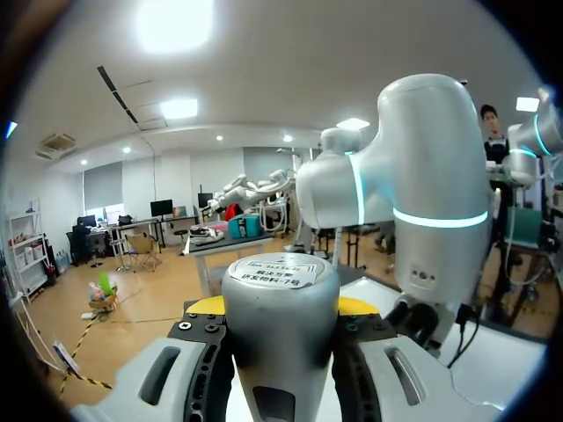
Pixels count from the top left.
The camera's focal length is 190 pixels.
For the point at <297, 235> versus the point at <168, 252>, the deeper object is the point at <168, 252>.
Relative to the camera, the point at <195, 163> is deeper than the point at <313, 62> by 274 cm.
The range from the camera to the point at <159, 236> is 401 cm.
The picture puts the point at <430, 185> at a depth of 10 cm.
Looking through the camera, the point at <273, 211> is about 458 cm away.
A straight line from the point at <430, 185> to the point at <159, 236> would be 520 cm long.
The segment joining the point at <273, 211> and the point at <297, 235> has a length of 231 cm.
Measured point to point, the point at <168, 252> and the point at <313, 62> are 452 cm apart.
